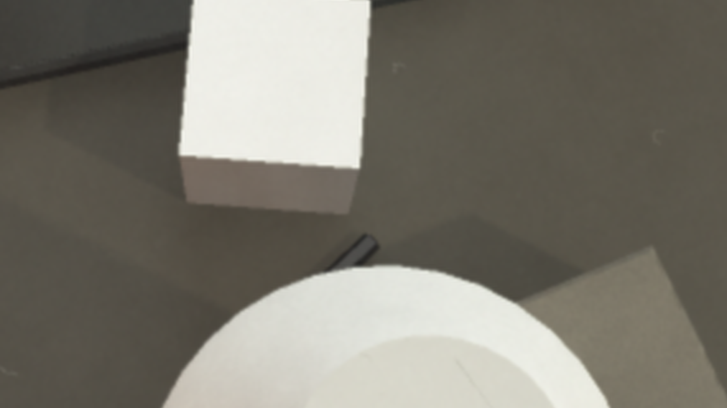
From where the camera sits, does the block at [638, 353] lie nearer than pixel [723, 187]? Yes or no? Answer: Yes
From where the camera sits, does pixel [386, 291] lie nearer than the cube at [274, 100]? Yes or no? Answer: Yes
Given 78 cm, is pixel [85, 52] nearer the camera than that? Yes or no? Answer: Yes
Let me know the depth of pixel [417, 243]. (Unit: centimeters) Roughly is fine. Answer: It's roughly 33 cm from the lens.
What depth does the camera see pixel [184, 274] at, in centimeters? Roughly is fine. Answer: Depth: 32 cm.
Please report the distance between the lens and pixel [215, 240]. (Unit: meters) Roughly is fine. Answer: Depth: 0.33 m.
